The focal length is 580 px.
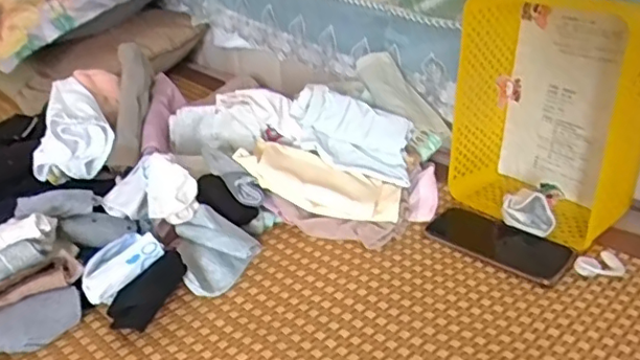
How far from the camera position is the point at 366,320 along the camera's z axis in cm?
60.6

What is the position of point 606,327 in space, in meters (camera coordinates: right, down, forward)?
(0.281, 0.145, 0.575)

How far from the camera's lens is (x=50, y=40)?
3.452ft

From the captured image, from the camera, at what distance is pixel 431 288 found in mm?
644

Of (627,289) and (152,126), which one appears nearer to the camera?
(627,289)

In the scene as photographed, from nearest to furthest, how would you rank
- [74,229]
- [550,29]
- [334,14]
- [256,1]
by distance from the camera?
[74,229] < [550,29] < [334,14] < [256,1]

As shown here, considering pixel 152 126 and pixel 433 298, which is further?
pixel 152 126

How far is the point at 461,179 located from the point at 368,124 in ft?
0.507

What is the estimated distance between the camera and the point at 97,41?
115.8cm

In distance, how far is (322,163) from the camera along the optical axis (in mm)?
775

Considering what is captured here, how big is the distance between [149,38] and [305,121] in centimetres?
58.3

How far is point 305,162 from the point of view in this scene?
2.518 ft

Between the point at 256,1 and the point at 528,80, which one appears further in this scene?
the point at 256,1

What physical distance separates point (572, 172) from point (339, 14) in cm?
47.2

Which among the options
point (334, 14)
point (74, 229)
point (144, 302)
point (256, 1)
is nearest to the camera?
point (144, 302)

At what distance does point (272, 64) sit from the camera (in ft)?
4.038

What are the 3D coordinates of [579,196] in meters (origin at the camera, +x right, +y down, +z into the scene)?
(0.346, 0.022, 0.779)

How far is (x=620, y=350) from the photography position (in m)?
0.548

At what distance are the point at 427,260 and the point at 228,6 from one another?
75.6cm

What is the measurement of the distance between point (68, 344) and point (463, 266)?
0.433 meters

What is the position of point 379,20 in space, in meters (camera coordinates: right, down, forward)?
(0.096, -0.259, 0.951)

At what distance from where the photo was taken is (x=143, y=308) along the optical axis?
23.11 inches

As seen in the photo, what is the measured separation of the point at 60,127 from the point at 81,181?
0.247 ft
